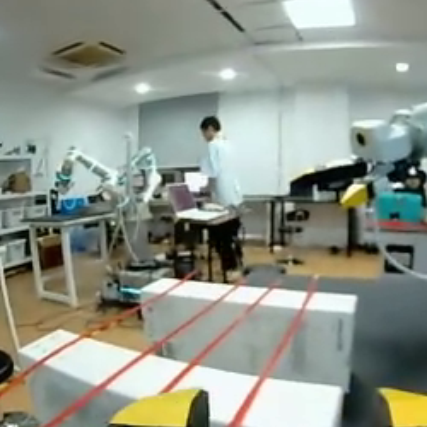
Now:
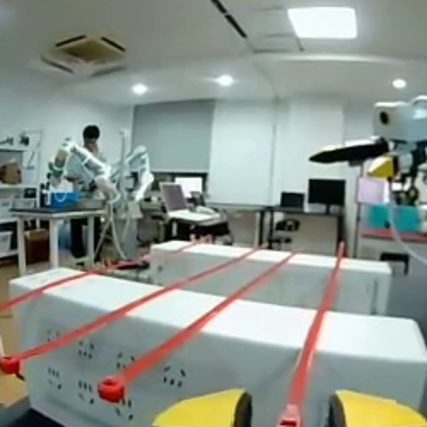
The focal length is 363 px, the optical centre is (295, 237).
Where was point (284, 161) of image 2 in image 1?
[292, 148]
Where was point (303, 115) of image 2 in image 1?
[308, 101]
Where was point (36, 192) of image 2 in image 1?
[47, 198]
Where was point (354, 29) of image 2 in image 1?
[352, 17]
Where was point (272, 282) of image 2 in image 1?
[246, 325]
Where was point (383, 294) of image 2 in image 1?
[348, 332]
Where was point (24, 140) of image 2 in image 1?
[31, 149]
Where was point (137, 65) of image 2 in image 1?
[138, 66]
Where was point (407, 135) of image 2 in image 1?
[384, 156]
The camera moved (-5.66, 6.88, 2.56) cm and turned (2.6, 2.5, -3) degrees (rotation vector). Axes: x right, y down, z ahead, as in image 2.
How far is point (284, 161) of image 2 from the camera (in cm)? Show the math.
In image 1: (292, 148)
Lens distortion: small
With the camera's turn undone = (292, 148) rotated by (-2.6, -2.5, 3) degrees = (280, 165)
Disparity in x = 280 − 284 = -4 px, too small to triangulate
Depth by eye ≈ 525.9 cm
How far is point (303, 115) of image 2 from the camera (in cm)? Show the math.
In image 1: (308, 101)
Lens distortion: too large to triangulate
Depth by eye ≈ 515.3 cm
